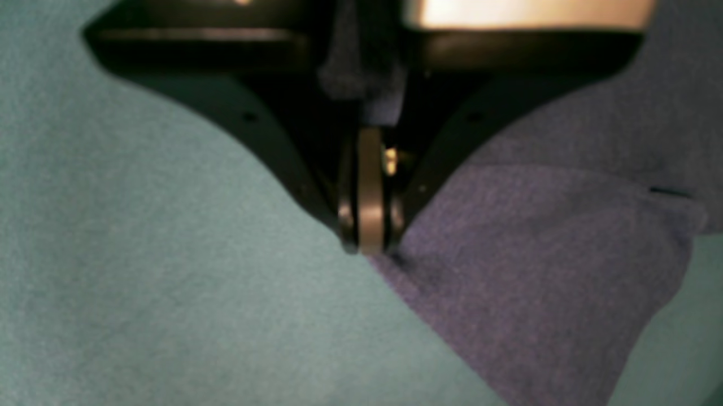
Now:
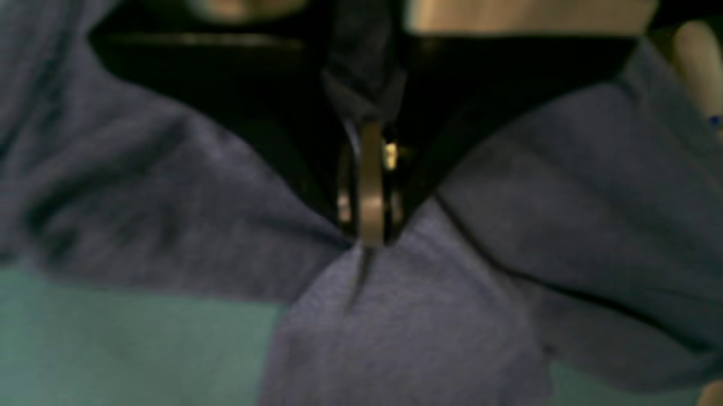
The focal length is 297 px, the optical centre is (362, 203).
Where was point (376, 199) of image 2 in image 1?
moved
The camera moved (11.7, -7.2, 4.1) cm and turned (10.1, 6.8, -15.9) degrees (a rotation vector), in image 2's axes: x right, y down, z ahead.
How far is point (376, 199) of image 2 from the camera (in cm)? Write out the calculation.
Same point in image 1: it moved, so can't triangulate
Depth by eye ≈ 8.9 cm
